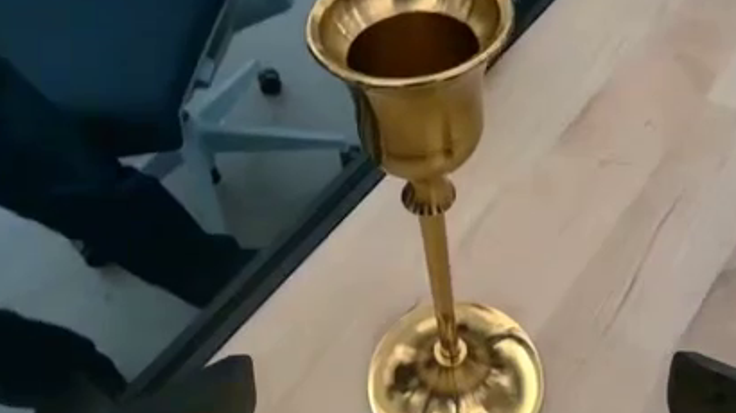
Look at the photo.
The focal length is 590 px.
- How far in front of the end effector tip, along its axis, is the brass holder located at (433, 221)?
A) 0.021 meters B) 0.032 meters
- B)
